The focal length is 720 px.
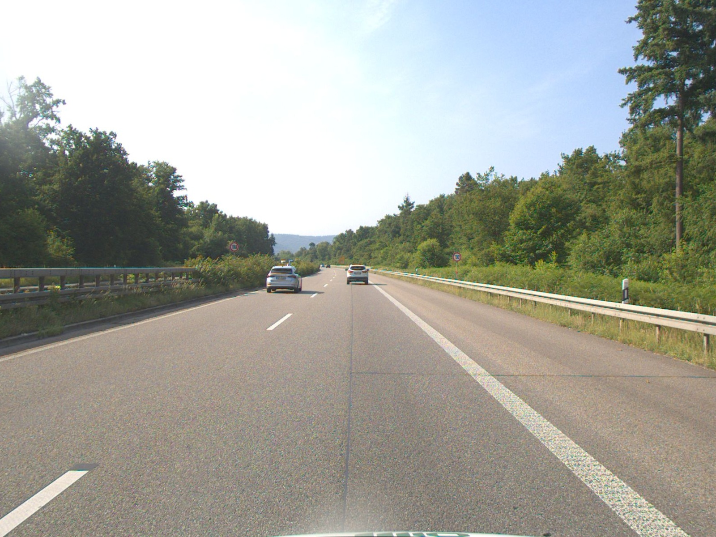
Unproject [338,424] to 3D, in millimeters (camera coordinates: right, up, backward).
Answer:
(-188, -1450, -7044)

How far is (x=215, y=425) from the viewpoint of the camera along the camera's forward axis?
701cm

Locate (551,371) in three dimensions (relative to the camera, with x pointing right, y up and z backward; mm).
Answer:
(2903, -1475, -10800)

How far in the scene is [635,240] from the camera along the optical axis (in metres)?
59.6

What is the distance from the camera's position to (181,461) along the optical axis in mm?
5747

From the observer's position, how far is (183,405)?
8.00 m

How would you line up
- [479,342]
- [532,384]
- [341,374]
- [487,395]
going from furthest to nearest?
[479,342] → [341,374] → [532,384] → [487,395]

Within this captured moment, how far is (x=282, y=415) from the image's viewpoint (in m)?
7.44

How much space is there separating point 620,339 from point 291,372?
330 inches

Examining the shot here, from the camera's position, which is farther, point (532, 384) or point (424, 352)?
point (424, 352)

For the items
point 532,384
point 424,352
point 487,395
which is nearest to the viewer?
point 487,395

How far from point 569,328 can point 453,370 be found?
8.71 m

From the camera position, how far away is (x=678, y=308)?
1598 cm

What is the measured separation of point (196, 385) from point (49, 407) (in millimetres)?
2019

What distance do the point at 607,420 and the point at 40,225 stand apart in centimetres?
7430

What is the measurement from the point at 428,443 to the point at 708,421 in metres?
3.12

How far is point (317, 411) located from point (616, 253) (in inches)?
2310

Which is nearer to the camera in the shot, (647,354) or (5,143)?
(647,354)

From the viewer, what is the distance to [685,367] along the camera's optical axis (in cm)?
1149

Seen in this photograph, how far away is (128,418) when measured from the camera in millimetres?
7346

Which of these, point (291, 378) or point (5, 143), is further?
point (5, 143)

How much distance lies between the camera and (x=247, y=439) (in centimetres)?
647

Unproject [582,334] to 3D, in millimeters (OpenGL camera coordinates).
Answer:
(5347, -1481, -17067)
